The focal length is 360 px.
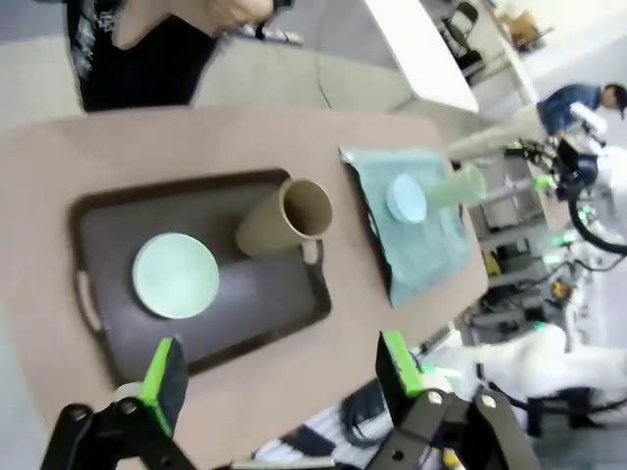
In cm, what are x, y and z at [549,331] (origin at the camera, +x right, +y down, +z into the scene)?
(68.1, 26.1, 84.0)

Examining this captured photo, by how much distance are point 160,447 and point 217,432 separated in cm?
46.8

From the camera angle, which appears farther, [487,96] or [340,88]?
[487,96]

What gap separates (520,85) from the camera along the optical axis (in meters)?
2.804

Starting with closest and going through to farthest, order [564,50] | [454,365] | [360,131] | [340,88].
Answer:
[360,131], [454,365], [340,88], [564,50]

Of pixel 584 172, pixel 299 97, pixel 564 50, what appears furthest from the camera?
pixel 564 50

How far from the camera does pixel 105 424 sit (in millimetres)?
84

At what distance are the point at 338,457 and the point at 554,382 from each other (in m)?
0.579

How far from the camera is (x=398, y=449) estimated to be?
0.078 meters

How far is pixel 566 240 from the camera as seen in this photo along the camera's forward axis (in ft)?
7.919

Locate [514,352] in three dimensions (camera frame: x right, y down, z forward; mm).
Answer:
(565, 310, 845)

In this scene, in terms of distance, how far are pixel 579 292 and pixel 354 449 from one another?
242.3cm

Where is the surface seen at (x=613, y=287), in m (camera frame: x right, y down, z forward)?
(2.235, 0.346, 1.933)

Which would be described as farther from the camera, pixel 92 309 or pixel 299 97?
pixel 299 97

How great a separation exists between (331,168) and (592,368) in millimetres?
823

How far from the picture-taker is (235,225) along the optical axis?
0.579 m

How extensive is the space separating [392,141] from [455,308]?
48.6 cm

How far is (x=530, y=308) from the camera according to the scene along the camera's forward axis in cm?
227.3

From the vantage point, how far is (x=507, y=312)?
232.8cm

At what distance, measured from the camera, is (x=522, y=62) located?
2.858m

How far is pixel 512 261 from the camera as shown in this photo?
253.6 centimetres

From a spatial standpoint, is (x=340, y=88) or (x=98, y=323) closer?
(x=98, y=323)

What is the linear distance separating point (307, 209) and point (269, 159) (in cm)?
18.7
